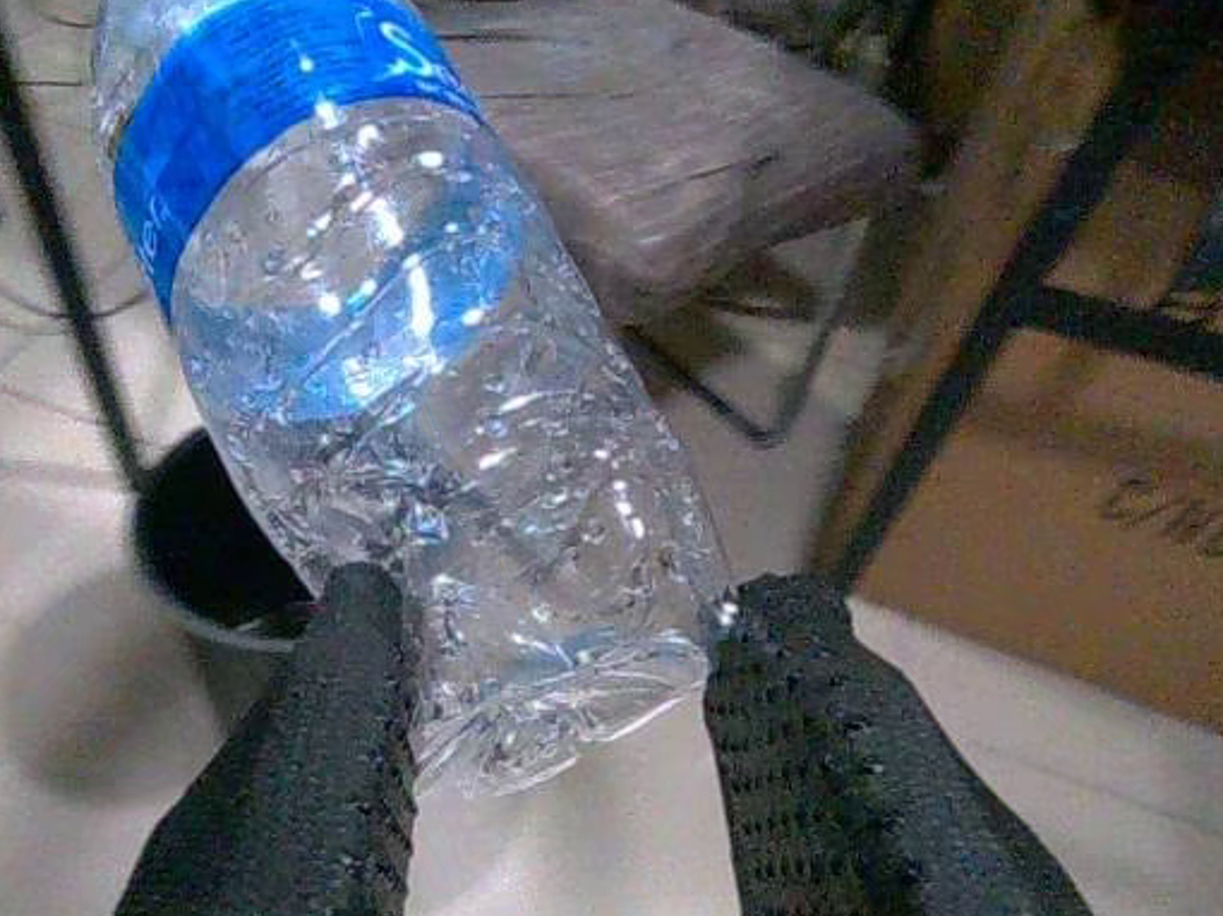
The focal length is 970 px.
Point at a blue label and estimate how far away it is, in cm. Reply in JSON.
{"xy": [293, 49], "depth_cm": 12.1}
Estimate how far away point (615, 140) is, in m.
0.802
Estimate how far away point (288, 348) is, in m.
0.115
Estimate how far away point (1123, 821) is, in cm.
89.0
